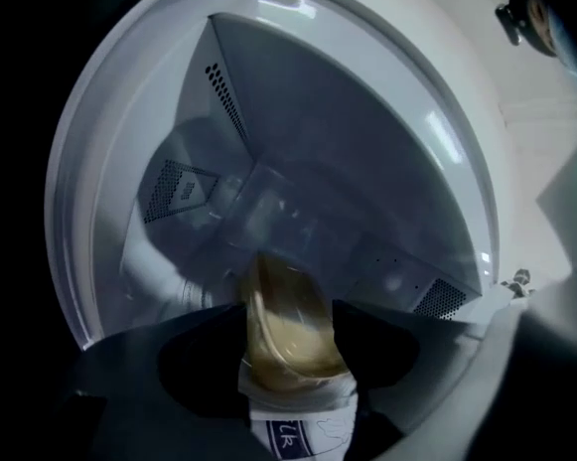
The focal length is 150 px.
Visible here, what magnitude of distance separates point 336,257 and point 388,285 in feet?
0.437

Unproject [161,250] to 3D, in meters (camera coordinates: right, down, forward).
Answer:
(-0.127, 0.021, 0.122)

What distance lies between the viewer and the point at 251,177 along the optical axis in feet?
0.878

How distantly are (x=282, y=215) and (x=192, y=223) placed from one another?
0.550ft

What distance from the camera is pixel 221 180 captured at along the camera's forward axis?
0.218m

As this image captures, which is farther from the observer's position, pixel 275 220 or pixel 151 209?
pixel 275 220

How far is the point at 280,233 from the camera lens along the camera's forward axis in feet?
1.001

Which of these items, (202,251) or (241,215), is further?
(241,215)

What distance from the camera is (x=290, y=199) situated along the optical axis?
0.968 ft

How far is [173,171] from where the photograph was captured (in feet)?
0.329

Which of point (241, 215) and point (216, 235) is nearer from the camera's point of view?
point (216, 235)

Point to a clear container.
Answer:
(291, 328)

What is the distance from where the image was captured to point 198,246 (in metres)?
0.201

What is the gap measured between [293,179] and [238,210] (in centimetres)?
12.0

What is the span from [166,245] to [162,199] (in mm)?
53

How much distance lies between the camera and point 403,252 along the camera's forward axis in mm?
214

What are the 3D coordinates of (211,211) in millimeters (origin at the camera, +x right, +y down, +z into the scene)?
(-130, -32, 234)

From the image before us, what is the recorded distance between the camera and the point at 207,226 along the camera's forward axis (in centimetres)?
23.1
